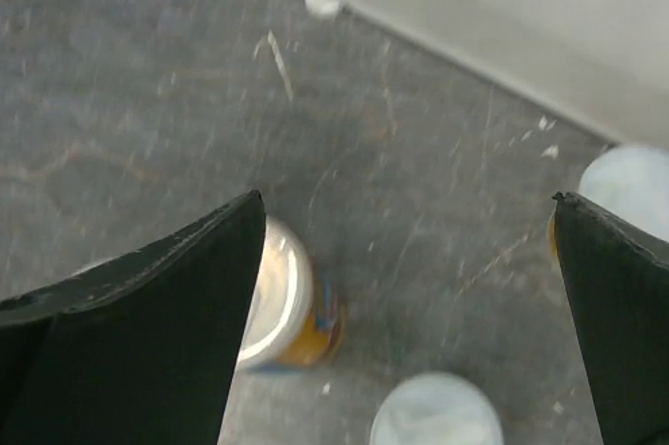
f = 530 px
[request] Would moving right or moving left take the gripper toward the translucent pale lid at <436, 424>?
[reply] right
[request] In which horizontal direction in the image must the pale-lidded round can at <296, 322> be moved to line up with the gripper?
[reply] right
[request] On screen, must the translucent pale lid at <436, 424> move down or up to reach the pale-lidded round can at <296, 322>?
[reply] up
